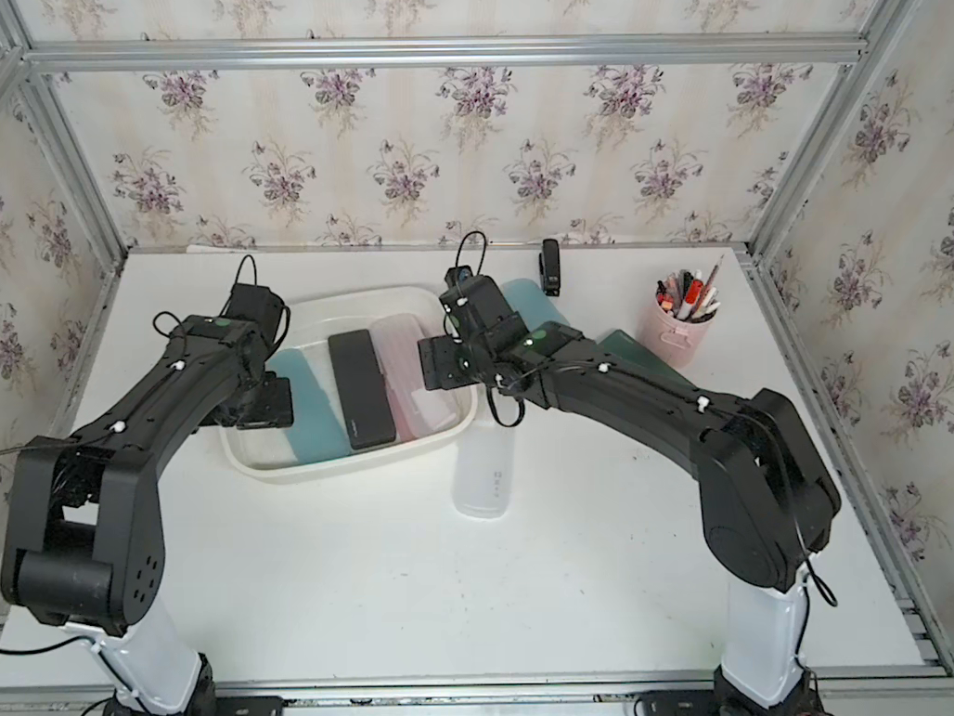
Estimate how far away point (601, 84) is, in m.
1.04
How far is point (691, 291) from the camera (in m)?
1.01
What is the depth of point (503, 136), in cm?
110.9
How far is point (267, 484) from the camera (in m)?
0.92
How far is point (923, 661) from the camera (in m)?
0.81
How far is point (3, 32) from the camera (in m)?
0.91
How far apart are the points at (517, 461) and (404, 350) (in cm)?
23.7
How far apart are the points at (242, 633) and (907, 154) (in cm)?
114.4
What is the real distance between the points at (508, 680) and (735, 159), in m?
0.88
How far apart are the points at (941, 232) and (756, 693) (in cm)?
62.6
